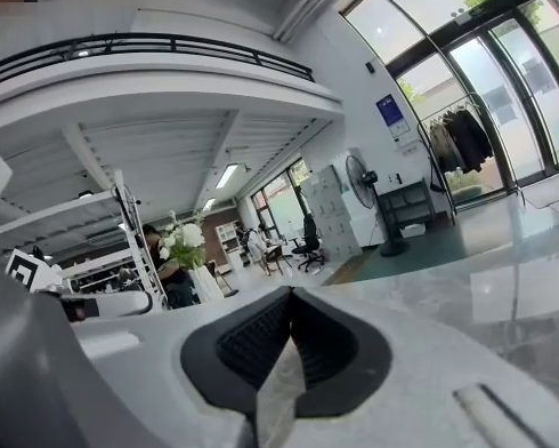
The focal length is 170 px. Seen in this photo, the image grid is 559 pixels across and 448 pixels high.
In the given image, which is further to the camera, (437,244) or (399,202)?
(399,202)

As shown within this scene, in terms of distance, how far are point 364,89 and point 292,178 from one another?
2922mm

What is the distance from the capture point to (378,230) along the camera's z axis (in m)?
2.476

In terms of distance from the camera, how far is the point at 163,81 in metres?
1.109

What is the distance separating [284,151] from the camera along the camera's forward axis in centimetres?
413.9

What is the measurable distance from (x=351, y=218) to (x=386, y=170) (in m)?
1.016

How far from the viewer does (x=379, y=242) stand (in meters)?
2.526

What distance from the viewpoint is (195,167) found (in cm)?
331.9

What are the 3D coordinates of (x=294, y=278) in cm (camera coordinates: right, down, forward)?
(31.3, 114.6, 359.2)

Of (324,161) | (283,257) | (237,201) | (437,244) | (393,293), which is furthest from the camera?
(237,201)

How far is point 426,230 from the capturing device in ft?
6.911

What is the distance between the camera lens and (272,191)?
5541 mm

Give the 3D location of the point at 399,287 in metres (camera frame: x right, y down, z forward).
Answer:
(0.283, 0.159, 0.353)

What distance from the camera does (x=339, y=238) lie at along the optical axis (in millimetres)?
3258

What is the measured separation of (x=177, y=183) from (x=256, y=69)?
3057 millimetres

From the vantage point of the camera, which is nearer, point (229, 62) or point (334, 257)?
point (229, 62)

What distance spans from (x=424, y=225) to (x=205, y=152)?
12.810 ft

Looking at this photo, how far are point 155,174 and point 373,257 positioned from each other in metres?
4.015

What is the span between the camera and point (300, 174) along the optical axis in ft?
14.793

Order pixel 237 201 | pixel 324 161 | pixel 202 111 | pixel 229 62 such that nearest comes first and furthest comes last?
pixel 229 62, pixel 202 111, pixel 324 161, pixel 237 201

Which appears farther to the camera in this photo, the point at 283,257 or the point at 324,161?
the point at 283,257

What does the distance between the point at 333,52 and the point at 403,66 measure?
1.389 m

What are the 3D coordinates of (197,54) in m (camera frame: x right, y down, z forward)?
(-1.132, -2.162, 1.539)
